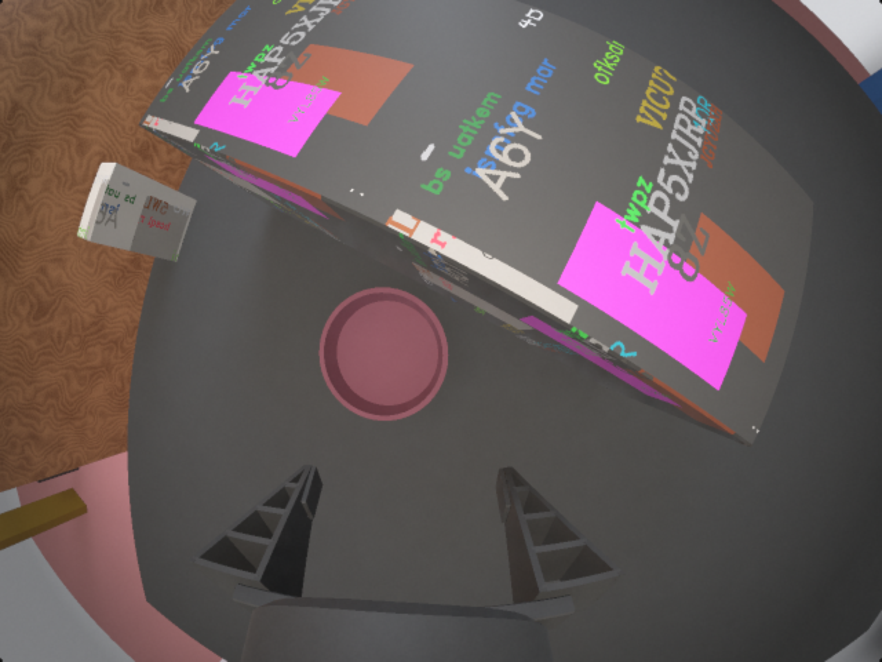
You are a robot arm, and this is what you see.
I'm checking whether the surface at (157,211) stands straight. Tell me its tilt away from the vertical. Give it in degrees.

0

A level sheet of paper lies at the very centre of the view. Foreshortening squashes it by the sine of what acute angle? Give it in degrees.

85

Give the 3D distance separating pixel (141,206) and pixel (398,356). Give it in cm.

19.2

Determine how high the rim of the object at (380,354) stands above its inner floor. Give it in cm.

1.1

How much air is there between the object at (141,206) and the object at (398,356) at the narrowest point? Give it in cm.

14.3

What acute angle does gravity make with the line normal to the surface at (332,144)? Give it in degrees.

0

